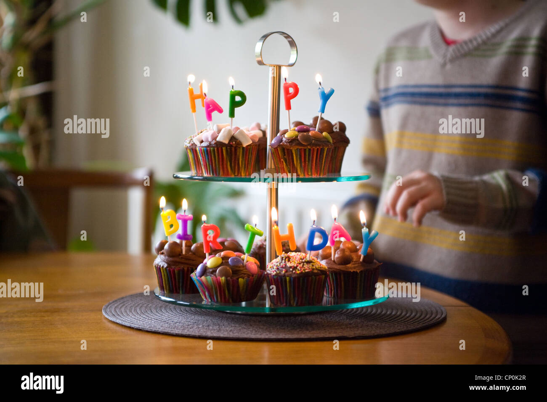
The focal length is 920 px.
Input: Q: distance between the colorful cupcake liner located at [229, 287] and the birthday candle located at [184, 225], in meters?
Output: Roughly 0.092 meters in a straight line.
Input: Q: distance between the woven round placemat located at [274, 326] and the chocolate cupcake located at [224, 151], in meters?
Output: Roughly 0.201 meters in a straight line.
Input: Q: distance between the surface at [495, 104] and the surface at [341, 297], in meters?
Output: Roughly 0.459 meters in a straight line.
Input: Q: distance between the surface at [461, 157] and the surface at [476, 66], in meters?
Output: Roughly 0.133 meters in a straight line.
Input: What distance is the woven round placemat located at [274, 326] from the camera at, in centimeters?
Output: 99.1 centimeters.
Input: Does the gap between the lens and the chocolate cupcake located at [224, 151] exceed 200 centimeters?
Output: no
